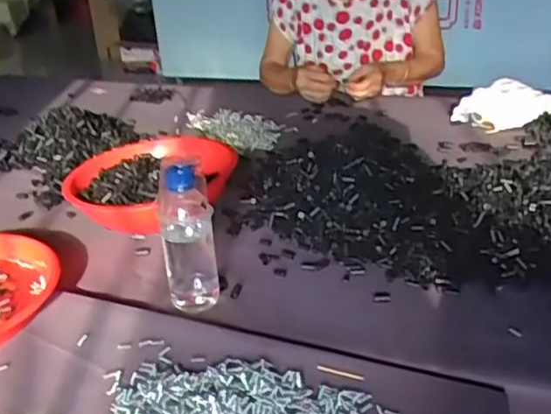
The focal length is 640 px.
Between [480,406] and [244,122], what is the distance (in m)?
0.832

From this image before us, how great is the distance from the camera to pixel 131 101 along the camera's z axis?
1497 millimetres

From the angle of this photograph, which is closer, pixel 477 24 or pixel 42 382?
pixel 42 382

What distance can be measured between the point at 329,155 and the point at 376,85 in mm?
435

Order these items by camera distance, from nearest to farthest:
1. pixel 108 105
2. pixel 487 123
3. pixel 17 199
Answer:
pixel 17 199
pixel 487 123
pixel 108 105

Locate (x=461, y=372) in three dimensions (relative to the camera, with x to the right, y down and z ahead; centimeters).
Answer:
(18.0, 16.0, 61.9)

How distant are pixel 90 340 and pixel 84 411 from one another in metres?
0.101

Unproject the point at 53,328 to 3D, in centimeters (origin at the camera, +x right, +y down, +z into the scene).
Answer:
(-24.0, 13.2, 69.0)

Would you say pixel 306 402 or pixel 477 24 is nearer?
pixel 306 402

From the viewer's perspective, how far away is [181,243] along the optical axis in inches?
27.65

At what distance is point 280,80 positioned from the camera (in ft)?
4.803

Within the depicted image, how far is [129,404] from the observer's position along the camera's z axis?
58.2cm

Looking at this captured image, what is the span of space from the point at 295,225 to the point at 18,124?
76.2 cm

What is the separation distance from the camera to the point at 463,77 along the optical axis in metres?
2.607

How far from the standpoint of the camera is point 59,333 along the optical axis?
0.684 metres

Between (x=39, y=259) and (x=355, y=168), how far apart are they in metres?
0.438

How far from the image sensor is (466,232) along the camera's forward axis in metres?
0.816

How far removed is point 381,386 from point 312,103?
0.840 meters

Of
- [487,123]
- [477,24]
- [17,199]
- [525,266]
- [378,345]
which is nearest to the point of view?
[378,345]

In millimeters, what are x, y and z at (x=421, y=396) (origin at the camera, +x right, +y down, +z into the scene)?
(134, 175, 589)

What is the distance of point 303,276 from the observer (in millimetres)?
793

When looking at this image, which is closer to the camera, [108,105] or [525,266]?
[525,266]

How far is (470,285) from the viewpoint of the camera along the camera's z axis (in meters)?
0.736
